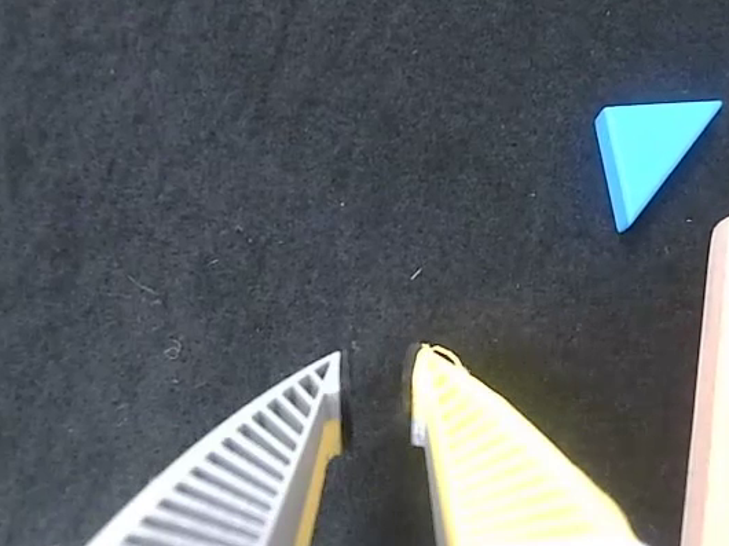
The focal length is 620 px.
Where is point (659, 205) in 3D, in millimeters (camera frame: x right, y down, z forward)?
(79, -18, 167)

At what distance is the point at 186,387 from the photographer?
0.153m

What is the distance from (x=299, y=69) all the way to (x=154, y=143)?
0.045 meters

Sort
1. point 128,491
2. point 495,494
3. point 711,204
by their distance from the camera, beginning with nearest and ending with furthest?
1. point 495,494
2. point 128,491
3. point 711,204

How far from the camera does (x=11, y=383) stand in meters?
0.153

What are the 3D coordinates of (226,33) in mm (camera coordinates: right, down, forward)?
(-40, -69, 182)

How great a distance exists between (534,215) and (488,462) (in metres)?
0.086

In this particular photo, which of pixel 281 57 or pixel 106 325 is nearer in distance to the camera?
pixel 106 325

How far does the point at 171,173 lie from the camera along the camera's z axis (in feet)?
0.555

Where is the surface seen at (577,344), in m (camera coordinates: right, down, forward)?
(0.053, 0.018, 0.156)

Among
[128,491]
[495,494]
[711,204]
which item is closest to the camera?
[495,494]

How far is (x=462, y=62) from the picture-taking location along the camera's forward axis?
0.590 ft

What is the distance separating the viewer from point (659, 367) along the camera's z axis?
6.06 inches

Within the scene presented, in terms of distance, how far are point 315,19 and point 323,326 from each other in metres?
0.091

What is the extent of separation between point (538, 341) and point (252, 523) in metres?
0.093

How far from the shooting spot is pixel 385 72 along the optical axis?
17.9 centimetres

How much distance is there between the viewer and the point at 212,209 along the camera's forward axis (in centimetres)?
16.6

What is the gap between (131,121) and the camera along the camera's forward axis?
174mm

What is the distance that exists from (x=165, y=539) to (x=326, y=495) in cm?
6.8

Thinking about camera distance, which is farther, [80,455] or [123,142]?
[123,142]

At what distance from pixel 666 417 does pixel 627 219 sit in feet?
0.163

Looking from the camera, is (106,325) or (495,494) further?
(106,325)

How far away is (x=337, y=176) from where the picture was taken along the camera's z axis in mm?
169
